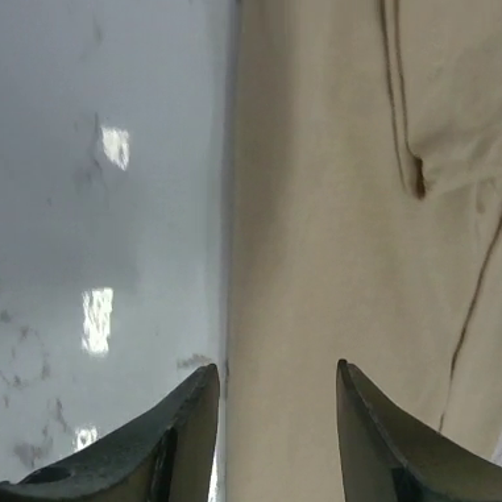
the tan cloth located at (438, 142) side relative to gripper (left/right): right
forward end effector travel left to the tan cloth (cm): 10
